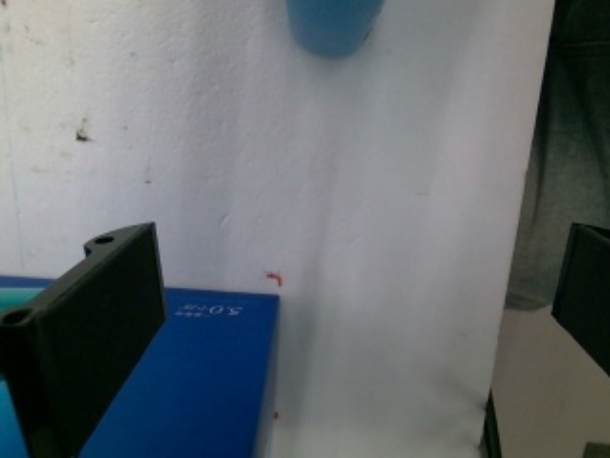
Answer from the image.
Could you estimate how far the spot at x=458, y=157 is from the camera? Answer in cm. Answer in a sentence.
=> Along the camera's viewing axis, the spot at x=458, y=157 is 23.6 centimeters out.
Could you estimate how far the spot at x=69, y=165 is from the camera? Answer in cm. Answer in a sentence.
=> Along the camera's viewing axis, the spot at x=69, y=165 is 23.8 centimeters out.
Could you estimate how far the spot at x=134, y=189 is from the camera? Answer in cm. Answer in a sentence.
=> Along the camera's viewing axis, the spot at x=134, y=189 is 24.1 centimeters out.
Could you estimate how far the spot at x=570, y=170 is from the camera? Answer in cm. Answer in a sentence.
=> Along the camera's viewing axis, the spot at x=570, y=170 is 31.5 centimeters out.
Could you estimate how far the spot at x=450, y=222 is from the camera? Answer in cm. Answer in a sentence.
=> Along the camera's viewing axis, the spot at x=450, y=222 is 24.4 centimeters out.
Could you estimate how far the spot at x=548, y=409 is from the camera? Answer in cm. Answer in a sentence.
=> Along the camera's viewing axis, the spot at x=548, y=409 is 98.8 centimeters out.
